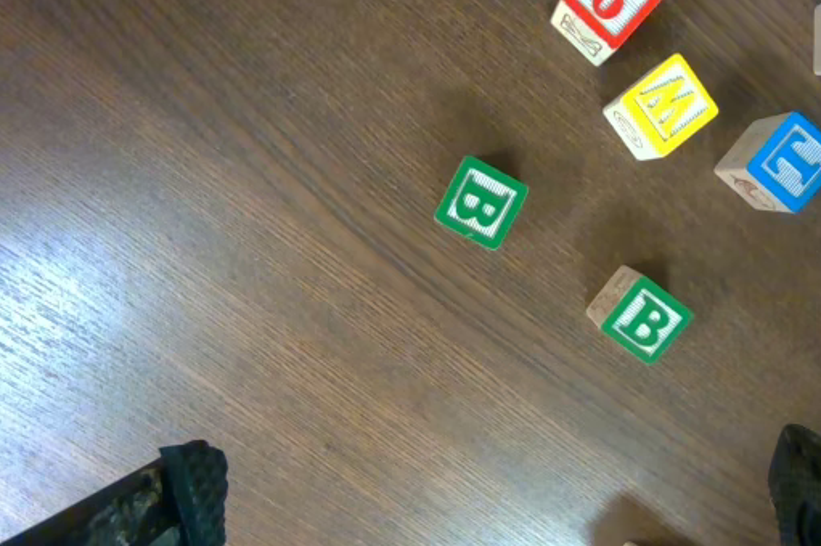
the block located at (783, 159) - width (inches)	1.6
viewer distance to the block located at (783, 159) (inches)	8.4
